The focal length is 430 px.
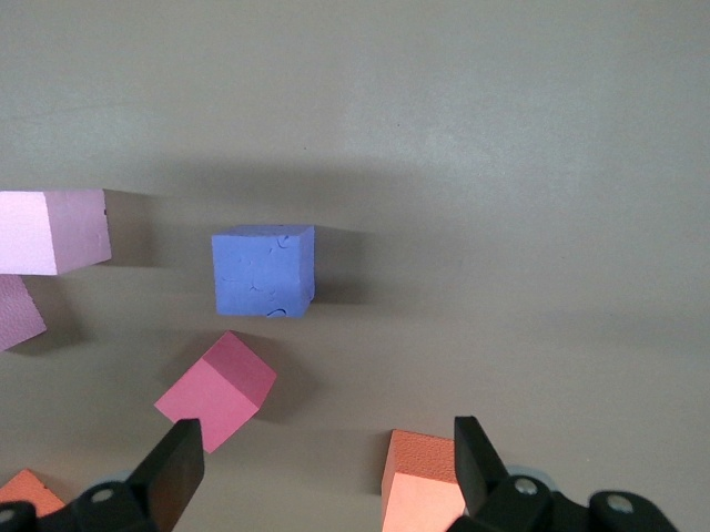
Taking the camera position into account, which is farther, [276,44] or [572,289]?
[572,289]

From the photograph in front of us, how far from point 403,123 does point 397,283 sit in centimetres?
12.7

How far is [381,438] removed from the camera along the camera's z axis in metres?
0.391

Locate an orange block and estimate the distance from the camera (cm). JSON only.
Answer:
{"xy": [426, 488], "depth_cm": 33.2}

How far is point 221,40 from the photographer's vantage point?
322 millimetres

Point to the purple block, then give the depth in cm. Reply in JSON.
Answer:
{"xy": [262, 272], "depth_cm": 30.1}

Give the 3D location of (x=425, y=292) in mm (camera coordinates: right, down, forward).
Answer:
(57, 20, 357)

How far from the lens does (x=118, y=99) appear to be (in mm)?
336

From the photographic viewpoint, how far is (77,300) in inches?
14.83

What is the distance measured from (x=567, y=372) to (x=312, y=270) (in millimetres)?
235

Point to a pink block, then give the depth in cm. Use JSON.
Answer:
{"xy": [216, 389], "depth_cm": 32.3}

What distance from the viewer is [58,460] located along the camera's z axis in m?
0.416

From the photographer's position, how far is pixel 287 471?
40.5cm

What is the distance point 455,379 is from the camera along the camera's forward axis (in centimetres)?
37.3

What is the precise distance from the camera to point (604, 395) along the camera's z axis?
369 mm

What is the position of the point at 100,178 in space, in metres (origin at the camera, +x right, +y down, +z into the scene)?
(-0.212, -0.073, 0.351)

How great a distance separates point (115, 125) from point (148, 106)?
3.2cm

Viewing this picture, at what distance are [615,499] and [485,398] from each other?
0.291 metres

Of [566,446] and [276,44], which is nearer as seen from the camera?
[276,44]
